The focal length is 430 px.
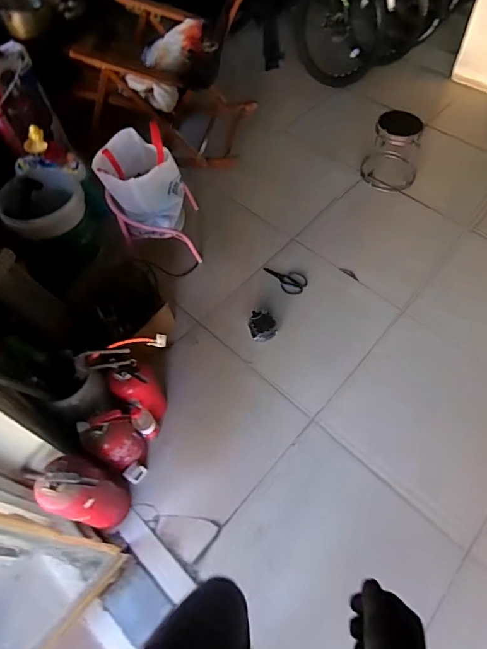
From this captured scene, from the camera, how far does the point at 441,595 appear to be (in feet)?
4.25

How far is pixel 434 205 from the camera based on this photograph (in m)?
2.11

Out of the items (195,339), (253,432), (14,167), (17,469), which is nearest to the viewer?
(17,469)

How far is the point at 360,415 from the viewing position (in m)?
1.52

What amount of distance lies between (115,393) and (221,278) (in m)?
0.73

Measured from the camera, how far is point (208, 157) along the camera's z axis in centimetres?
217.9

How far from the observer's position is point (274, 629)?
4.280 feet

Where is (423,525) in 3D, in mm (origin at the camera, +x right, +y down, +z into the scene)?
(561, 612, 1360)

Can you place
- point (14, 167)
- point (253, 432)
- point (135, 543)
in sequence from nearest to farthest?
point (135, 543), point (253, 432), point (14, 167)

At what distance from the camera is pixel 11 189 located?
169.3 cm

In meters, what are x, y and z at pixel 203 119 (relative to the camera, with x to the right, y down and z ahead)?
(-0.212, -1.122, 2.250)

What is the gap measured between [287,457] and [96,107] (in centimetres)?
175.7

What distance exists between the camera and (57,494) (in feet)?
3.62

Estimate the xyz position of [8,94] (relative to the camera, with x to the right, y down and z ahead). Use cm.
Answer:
(-97.7, -97.4, 178.6)

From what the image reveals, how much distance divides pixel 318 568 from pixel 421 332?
83.5cm

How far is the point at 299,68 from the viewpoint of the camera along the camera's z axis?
243.3 cm

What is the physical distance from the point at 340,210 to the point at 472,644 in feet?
5.52

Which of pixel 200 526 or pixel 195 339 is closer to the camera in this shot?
pixel 200 526

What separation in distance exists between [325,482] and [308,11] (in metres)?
2.46

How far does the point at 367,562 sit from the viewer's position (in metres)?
1.35

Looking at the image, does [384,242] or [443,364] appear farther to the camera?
[384,242]

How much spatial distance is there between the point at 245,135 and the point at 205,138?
0.743ft
